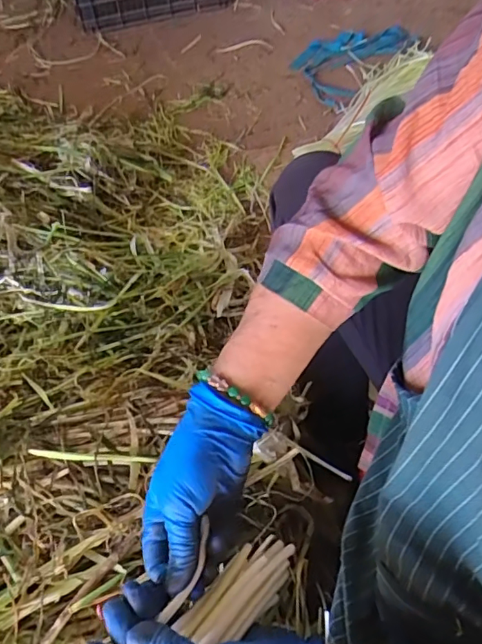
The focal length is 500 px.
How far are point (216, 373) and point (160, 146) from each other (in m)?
0.964

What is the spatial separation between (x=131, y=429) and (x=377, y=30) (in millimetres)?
1438

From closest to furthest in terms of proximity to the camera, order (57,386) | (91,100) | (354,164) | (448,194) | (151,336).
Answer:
(448,194)
(354,164)
(57,386)
(151,336)
(91,100)

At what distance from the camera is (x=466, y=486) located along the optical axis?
13.00 inches

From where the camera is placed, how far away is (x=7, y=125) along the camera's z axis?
115.9 centimetres

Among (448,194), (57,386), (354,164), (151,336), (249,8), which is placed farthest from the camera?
(249,8)

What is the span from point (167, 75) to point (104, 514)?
1.240 meters

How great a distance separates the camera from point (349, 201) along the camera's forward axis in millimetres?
366

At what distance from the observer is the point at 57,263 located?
88.3cm

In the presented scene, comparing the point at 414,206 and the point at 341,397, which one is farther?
the point at 341,397

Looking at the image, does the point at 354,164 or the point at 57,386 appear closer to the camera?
the point at 354,164

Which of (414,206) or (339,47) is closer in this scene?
(414,206)

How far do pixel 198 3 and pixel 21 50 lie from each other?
22.02 inches

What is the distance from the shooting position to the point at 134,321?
80.3 centimetres

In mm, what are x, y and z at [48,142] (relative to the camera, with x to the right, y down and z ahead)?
(-393, -366, 1018)

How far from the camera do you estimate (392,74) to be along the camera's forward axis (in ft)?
3.920

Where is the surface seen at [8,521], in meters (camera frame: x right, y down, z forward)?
(-0.210, 0.179, 0.450)

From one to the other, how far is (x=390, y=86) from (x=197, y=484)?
3.676 ft

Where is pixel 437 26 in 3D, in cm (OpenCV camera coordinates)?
(56.2, -84.2, 142.6)

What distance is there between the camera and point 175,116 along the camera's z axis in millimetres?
1268

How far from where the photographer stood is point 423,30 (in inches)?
55.93

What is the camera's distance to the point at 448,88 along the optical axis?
28.7 cm

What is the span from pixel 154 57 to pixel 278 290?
1295mm
